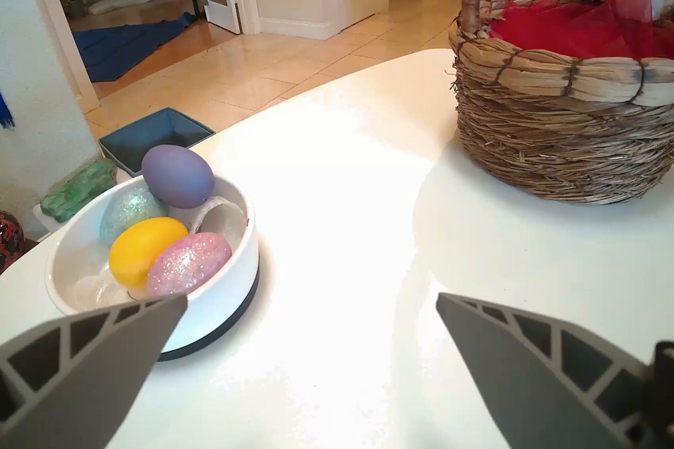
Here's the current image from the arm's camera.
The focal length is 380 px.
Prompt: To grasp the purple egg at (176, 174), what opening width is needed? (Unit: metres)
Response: 0.053 m

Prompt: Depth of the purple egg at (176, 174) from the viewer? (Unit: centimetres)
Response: 25.1 cm

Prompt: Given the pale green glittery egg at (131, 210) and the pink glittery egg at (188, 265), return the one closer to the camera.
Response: the pink glittery egg

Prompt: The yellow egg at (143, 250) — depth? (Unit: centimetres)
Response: 23.2 cm

